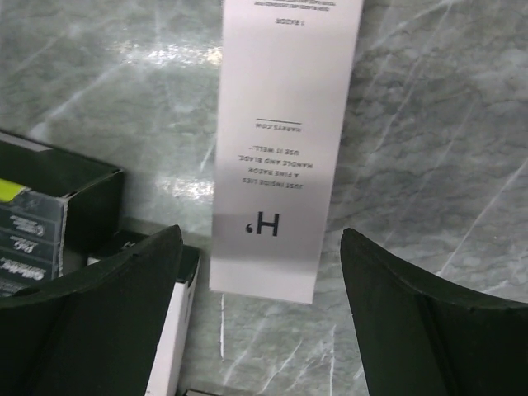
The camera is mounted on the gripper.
lateral move to align with the black-and-lime box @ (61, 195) (mm) = left 89
jaw tips to the black-and-lime box forward along the gripper's pointing direction (mm) = 11
